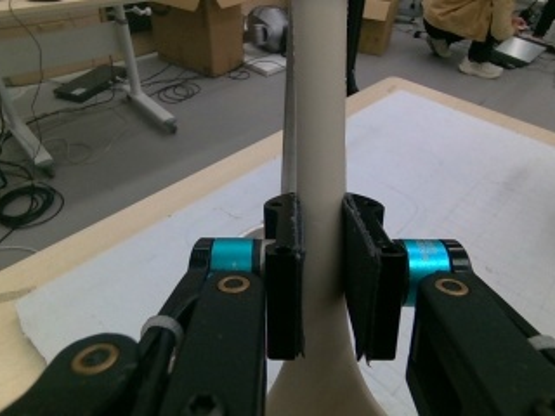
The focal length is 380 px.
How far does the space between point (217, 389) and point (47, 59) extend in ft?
6.676

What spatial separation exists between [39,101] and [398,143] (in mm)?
2113

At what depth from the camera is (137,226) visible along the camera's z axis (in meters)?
0.488

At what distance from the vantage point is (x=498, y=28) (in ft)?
7.945

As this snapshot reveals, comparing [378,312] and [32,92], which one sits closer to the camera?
[378,312]

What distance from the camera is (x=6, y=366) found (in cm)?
34.6

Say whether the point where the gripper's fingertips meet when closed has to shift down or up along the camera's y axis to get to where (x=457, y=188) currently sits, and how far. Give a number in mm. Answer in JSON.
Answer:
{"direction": "up", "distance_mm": 38}

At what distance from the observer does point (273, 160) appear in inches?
23.79

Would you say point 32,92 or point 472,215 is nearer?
point 472,215

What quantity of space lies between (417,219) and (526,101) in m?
2.407

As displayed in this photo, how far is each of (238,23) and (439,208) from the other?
2157 millimetres

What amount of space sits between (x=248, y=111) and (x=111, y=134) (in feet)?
2.320

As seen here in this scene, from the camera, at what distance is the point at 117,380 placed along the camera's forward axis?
50 mm

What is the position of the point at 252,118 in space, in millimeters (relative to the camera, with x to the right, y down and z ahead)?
(-131, -476, 2013)

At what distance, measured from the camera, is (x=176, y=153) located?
175.0 cm

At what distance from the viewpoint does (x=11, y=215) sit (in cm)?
140.6

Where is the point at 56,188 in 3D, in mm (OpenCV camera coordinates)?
(-894, -81, 1536)

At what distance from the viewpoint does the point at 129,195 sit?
1.521 m

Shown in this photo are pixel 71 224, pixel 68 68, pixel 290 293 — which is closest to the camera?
pixel 290 293

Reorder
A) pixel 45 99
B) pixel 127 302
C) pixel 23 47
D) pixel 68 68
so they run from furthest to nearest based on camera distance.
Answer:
pixel 68 68
pixel 45 99
pixel 23 47
pixel 127 302

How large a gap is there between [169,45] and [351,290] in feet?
8.806

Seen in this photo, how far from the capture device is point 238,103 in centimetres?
213.9

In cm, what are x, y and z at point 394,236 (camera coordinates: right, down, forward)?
(15.1, 3.7, 48.2)

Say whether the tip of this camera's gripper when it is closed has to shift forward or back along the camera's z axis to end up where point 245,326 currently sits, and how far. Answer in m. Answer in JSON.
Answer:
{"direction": "back", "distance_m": 0.054}

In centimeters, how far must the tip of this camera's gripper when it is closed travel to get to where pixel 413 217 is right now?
43.4

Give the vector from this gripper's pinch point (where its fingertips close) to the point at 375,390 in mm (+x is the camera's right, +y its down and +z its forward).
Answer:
(77, 158, 223)

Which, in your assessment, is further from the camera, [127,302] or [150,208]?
[150,208]
